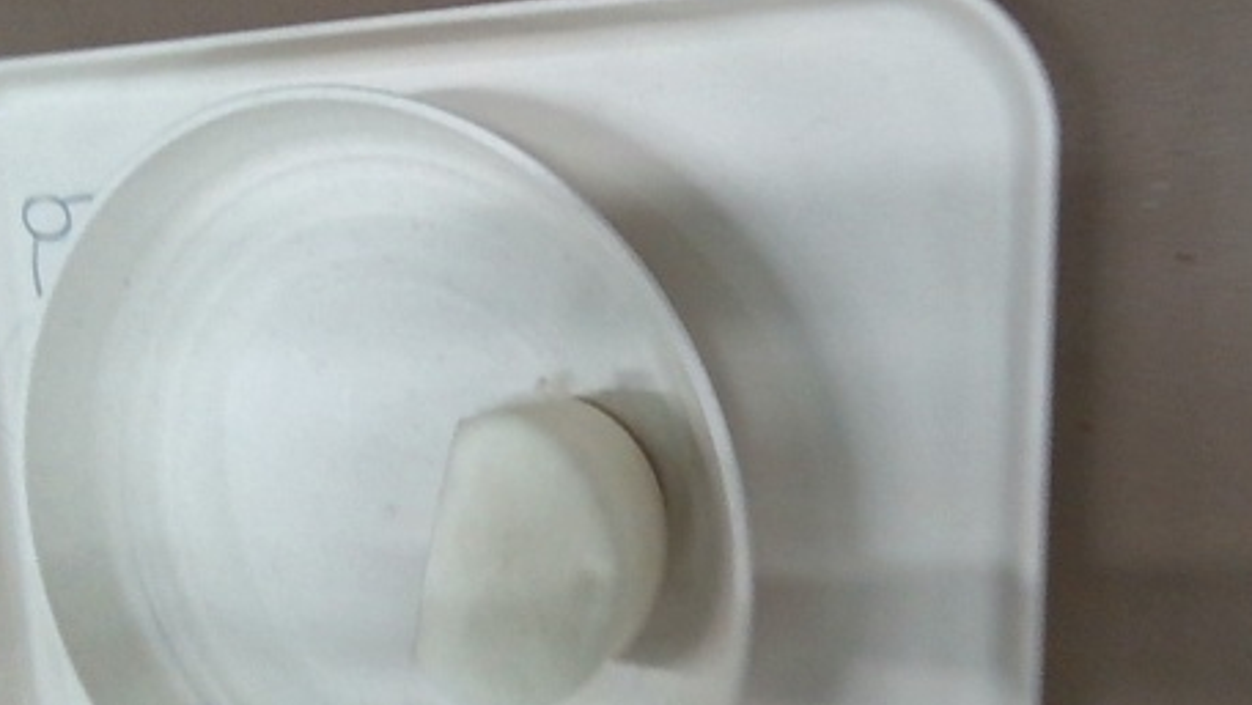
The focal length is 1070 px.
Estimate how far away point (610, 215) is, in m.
0.234
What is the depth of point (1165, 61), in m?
0.192
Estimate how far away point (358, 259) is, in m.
0.260
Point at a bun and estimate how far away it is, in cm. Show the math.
Location: (536, 552)
Endpoints: (431, 537), (664, 576)
Size in pixels = sqrt((664 - 431)**2 + (576 - 537)**2) = 236 px
Real size ~ 5.2 cm
Depth = focal length * real size / size in pixels = 1070 * 5.2 / 236 = 23.6 cm
